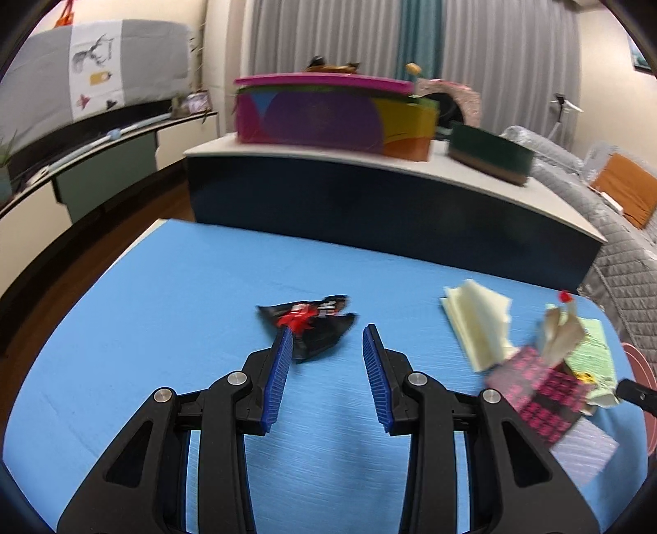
the dark counter at (370, 206) camera range - 251mm
sensor-to-blue table at (164, 308) distance - 190mm
nearer item, the pale yellow paper wad at (481, 325) vs the green box at (489, 154) - the pale yellow paper wad
the colourful box at (329, 115) depth from viewpoint - 234mm
the surface at (447, 337) depth - 190mm
depth at the surface at (185, 203) - 1130mm
